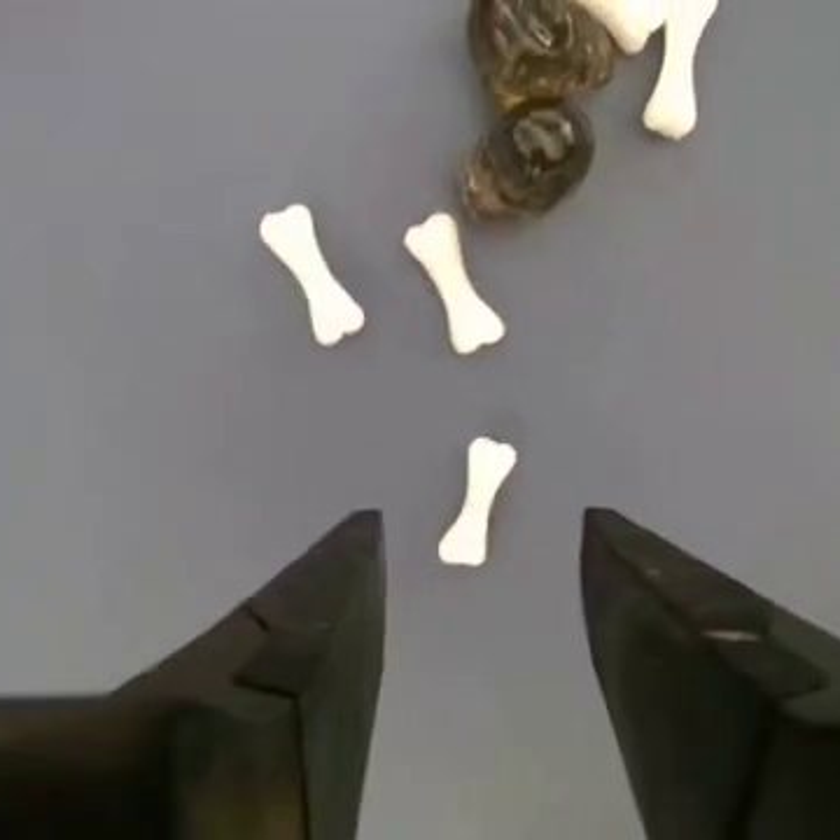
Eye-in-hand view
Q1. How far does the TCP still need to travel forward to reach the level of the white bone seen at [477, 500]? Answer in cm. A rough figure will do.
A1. 3

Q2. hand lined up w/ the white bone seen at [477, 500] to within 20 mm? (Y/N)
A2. Y.

